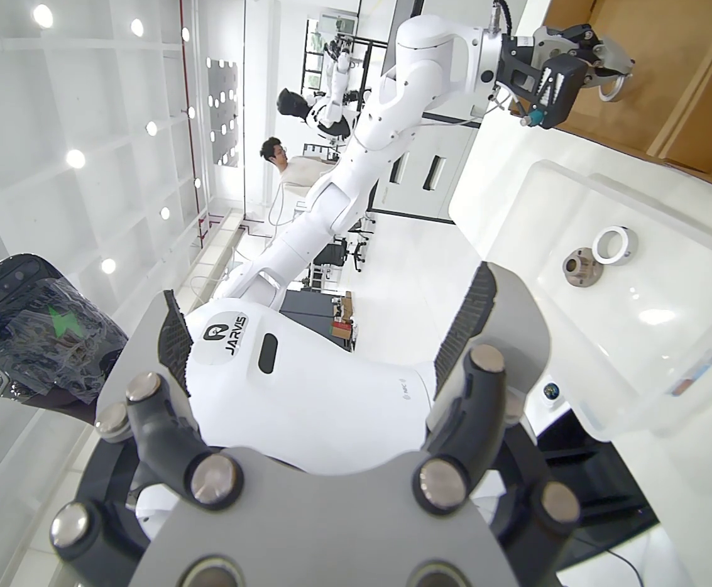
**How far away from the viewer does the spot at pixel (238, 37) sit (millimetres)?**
Its depth is about 4913 millimetres.

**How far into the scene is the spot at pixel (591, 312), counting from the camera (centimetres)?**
I'd say 42.2 centimetres.

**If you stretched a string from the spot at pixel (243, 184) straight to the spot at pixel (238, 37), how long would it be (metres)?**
Roughly 2.685 metres in a straight line.

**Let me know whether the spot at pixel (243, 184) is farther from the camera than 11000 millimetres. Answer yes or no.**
No

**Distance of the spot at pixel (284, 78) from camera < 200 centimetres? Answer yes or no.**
No

